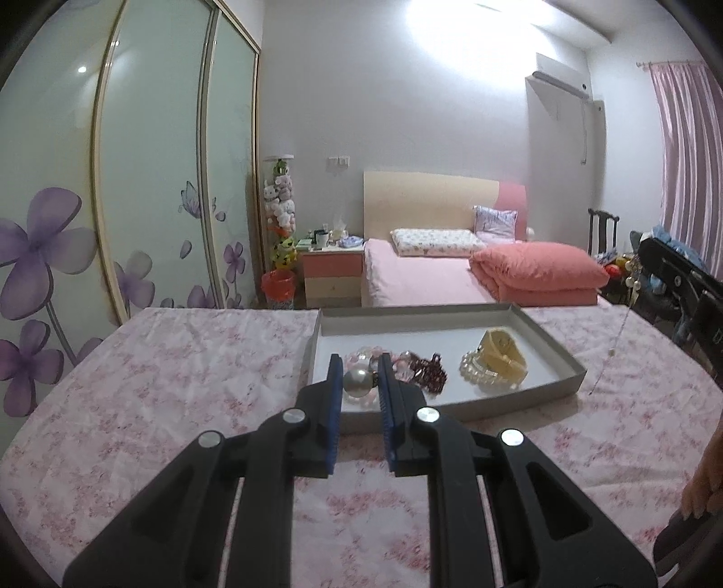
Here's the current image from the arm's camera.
**From the camera, how far is pixel (369, 163)?**
about 2.1 m

**Pixel (367, 256) is how far from the camera?**
about 1.9 m

**How far is it from pixel (420, 68) over to pixel (367, 256)?**
about 1.7 m

**What distance separates pixel (420, 68) from the camera?**
about 1.7 m

**Pixel (543, 234) and pixel (192, 98): which one is nearer to the camera?**
pixel (192, 98)

